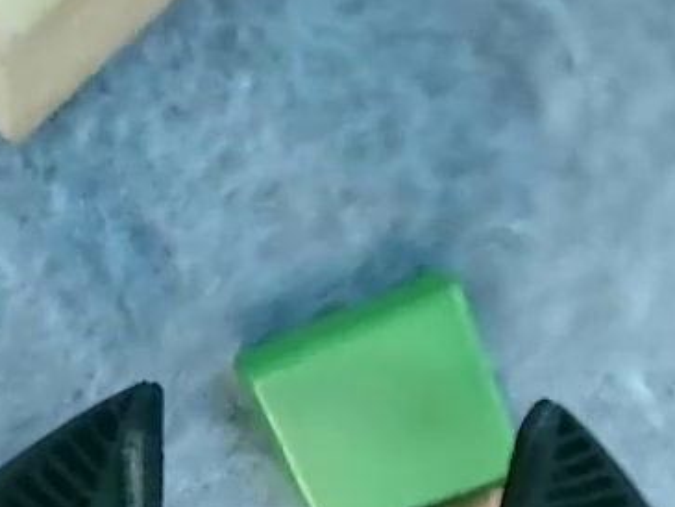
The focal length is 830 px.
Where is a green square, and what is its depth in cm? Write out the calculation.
Pixel: (381, 404)
Opposite edges: (282, 452), (491, 367)
Size in the image = √((491 - 282)² + (452 - 367)²) = 226 px
True size ≈ 3.4 cm
Depth = focal length × true size / size in the image = 830 × 3.4 / 226 = 12.5 cm
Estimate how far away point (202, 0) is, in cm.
11.5
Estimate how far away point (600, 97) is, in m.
0.120
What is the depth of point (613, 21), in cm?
11.7
